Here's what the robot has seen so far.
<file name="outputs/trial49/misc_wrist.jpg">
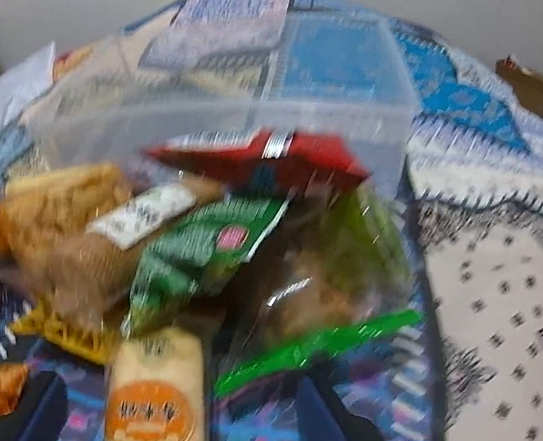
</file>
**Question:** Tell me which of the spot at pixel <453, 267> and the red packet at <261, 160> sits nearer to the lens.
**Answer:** The red packet at <261, 160>

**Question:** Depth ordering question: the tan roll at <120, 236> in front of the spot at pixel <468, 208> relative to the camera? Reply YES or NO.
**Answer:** YES

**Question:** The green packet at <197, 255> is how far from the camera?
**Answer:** 12.6 centimetres

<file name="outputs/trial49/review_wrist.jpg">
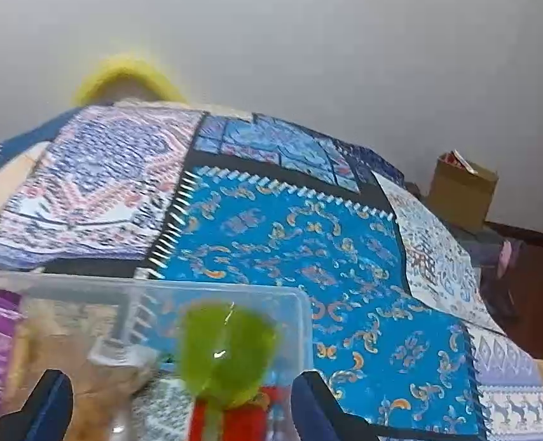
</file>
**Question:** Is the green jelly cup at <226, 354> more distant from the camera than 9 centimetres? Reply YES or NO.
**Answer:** YES

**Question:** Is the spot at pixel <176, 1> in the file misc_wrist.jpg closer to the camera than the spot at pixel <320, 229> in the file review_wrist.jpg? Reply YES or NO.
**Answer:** NO

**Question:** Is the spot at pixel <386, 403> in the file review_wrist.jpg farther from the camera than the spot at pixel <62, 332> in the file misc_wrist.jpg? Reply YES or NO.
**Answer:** YES

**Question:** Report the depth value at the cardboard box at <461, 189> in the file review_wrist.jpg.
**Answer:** 108.2 centimetres

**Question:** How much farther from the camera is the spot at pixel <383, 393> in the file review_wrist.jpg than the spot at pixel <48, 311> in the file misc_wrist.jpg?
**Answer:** 6.7 centimetres

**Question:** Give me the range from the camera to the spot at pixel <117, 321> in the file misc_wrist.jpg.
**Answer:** 14.5 centimetres

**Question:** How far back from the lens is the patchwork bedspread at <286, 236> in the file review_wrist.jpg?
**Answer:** 35.9 centimetres

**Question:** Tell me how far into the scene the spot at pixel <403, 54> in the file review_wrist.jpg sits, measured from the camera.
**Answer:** 114.7 centimetres

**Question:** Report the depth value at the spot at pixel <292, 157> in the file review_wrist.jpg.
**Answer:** 45.3 centimetres

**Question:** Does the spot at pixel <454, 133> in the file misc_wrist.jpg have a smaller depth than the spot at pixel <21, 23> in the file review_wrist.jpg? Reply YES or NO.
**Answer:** YES

